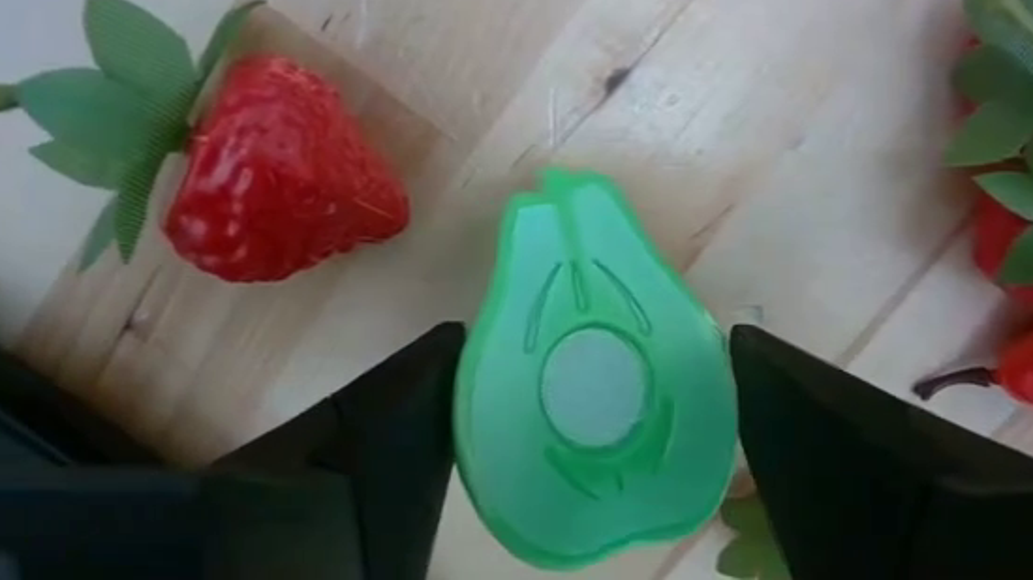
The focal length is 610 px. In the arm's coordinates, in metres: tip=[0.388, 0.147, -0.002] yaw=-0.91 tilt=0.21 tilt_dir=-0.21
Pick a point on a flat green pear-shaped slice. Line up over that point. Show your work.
Flat green pear-shaped slice: at (594, 372)
Spot straight below the gripper: (600, 348)
Offset right in the picture ≈ -0.006 m
Offset up in the picture ≈ 0.005 m, after correcting for the viewing angle (in raw pixels, the point is below the landing spot)
Picture right, in the arm's axes = (cos(yaw), sin(yaw)) = (cos(-0.91), sin(-0.91)) = (0.614, -0.790)
Picture up, in the arm's axes = (-sin(yaw), cos(yaw)) = (0.790, 0.614)
Move = offset right * picture right + offset up * picture up = -0.006 * (0.614, -0.790) + 0.005 * (0.790, 0.614) = (0.000, 0.008) m
New position = tip + move = (0.388, 0.147) + (0.000, 0.008) = (0.388, 0.155) m
Length of the move = sqrt(0.000^2 + 0.008^2) = 0.008 m
Lined up before moving (within 0.02 m)? 0.008 < 0.02, so yes
